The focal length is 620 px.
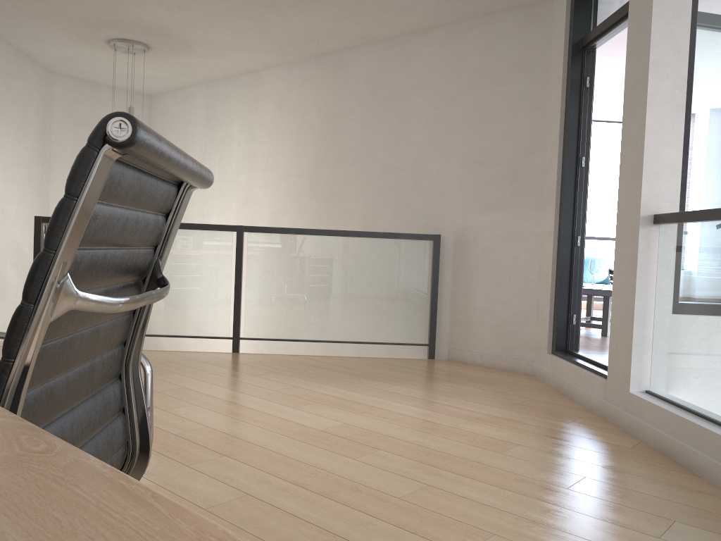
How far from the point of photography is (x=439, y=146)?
5.09 meters

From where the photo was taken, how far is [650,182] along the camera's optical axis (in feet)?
10.2

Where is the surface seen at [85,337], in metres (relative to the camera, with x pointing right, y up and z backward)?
(-0.37, -0.09, -0.85)

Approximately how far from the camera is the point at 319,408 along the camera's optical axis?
3.33 m

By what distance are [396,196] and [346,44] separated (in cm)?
150

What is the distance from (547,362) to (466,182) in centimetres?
153

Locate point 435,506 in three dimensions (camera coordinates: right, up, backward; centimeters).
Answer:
(26, -80, -212)

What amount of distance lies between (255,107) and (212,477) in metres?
5.05

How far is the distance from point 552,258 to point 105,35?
4.42 meters

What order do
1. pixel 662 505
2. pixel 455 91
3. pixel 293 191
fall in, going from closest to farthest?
pixel 662 505 < pixel 455 91 < pixel 293 191

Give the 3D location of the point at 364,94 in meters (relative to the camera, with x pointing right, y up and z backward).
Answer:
(0.03, 1.59, -5.63)

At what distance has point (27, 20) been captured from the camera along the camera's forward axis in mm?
5377

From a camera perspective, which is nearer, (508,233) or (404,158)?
(508,233)

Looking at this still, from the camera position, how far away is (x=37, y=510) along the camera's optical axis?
0.26 m

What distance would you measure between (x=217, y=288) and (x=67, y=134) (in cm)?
370

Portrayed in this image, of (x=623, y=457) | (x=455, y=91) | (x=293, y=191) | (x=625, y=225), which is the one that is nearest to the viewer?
(x=623, y=457)

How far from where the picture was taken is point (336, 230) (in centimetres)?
493

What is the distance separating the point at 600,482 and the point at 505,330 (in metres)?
2.32

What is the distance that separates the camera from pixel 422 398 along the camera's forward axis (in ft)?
12.0

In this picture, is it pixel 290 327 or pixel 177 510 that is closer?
pixel 177 510

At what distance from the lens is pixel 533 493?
7.47 feet

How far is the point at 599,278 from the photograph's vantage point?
338 inches

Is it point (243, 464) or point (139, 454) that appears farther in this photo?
point (243, 464)
